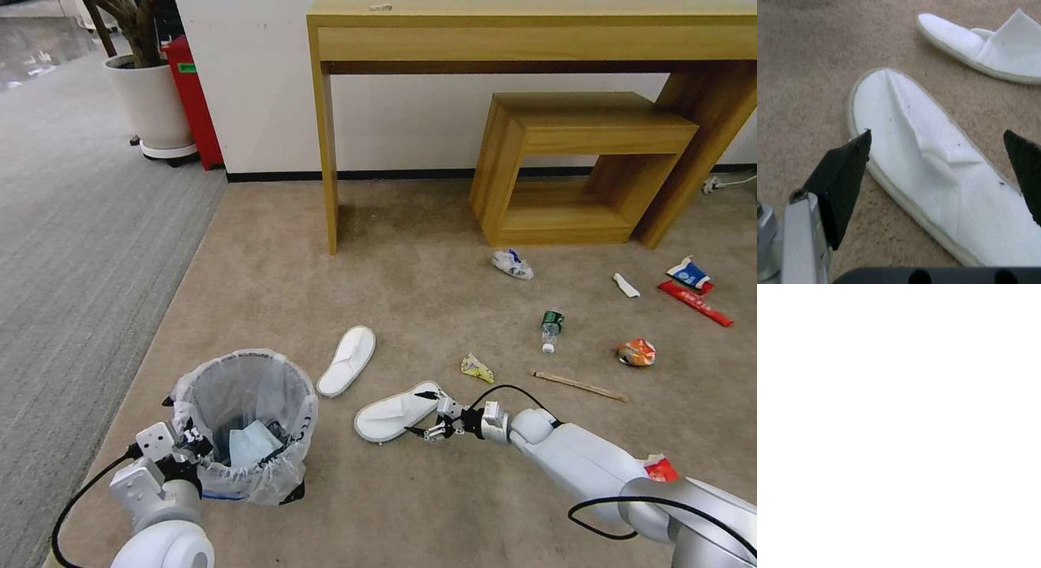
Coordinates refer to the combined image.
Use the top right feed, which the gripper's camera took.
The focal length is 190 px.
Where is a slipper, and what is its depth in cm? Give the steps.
Position in the image: (938, 174)
Edges: (915, 219), (982, 154)
Apparent span = √((982 - 915)² + (219 - 154)²) = 93 px
Physical span ≈ 8.0 cm
Distance from the camera = focal length · physical span / apparent span = 190 · 8.0 / 93 = 16.3 cm
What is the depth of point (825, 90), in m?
0.227
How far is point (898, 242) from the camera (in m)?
0.154
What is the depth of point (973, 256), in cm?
14.3
